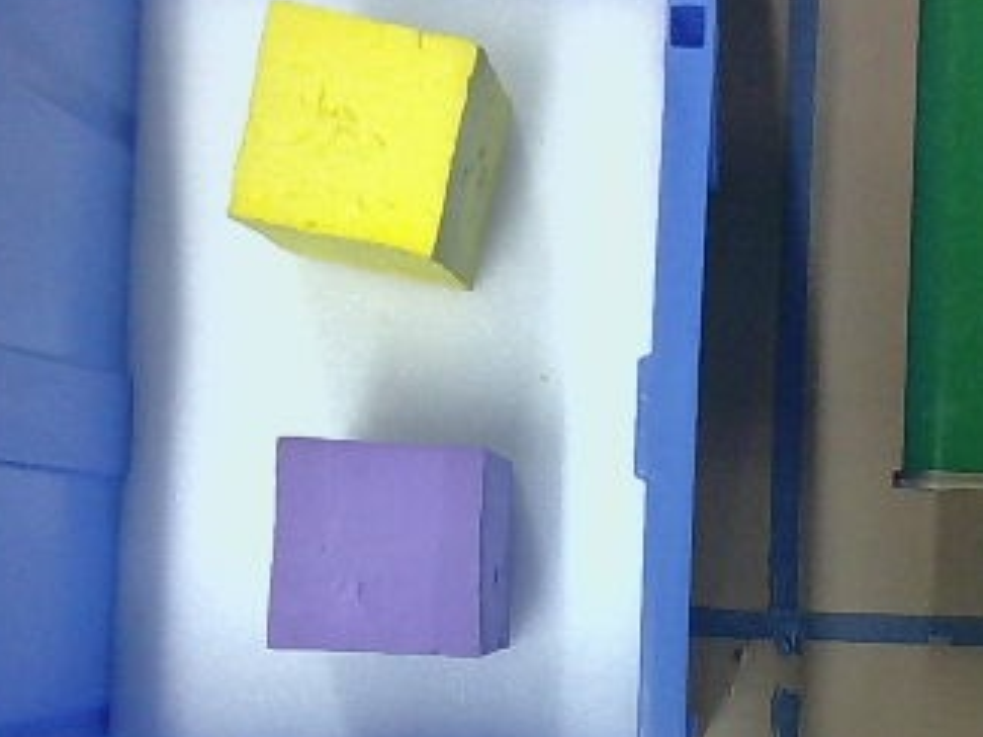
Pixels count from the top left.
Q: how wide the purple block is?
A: About 6.6 cm
